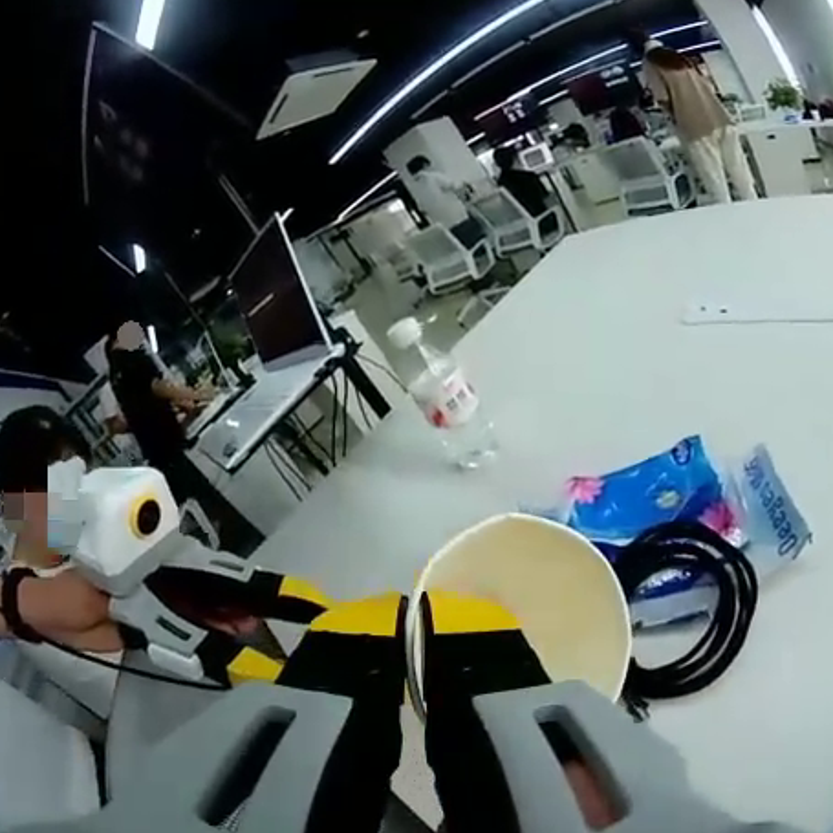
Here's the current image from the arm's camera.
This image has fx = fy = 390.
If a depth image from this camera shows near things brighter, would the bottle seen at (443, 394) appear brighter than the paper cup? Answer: no
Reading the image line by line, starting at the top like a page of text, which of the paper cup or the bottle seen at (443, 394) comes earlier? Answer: the bottle
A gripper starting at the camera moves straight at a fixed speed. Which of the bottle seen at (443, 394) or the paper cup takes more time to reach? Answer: the bottle
